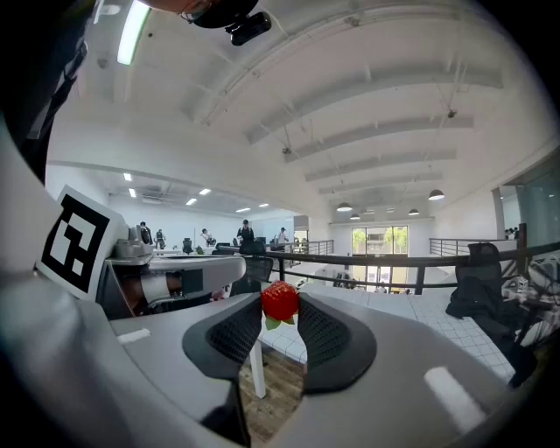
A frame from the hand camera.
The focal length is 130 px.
distance camera pixel (x=185, y=122)
It's roughly 1.8 m from the lens.

Locate a red strawberry with one point. Answer "NOT_FOUND" if you can't see it.
(x=280, y=302)

how far away is pixel (x=205, y=282) from the camera in this shot
It's 0.1 m away.

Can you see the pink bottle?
No

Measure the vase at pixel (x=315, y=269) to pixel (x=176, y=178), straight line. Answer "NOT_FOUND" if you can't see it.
NOT_FOUND

